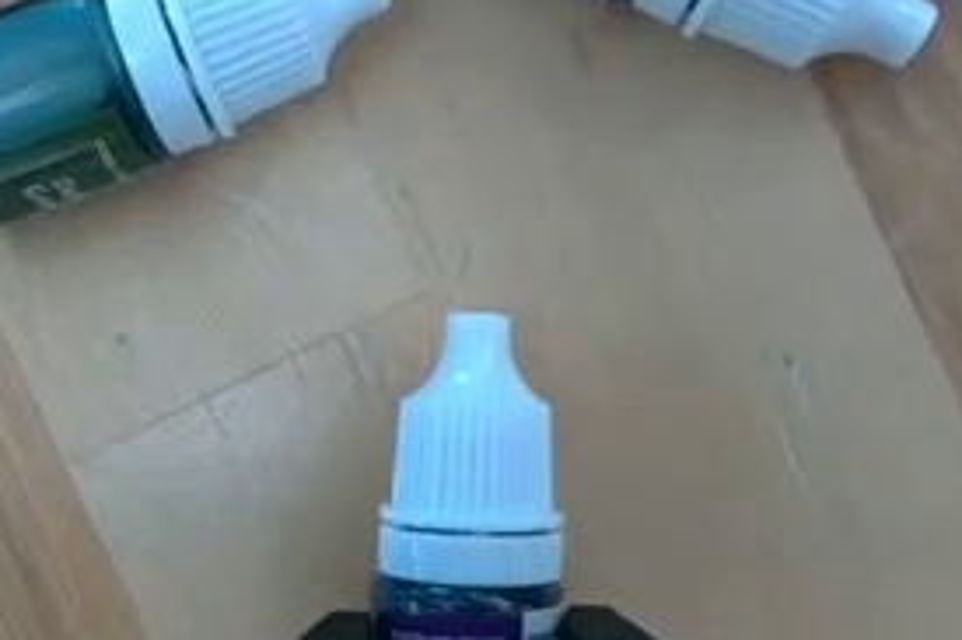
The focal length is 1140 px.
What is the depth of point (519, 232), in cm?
11.8
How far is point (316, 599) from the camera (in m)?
0.122
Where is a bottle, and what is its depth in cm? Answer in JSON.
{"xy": [470, 603], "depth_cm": 10.1}
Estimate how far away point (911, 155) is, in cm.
11.4
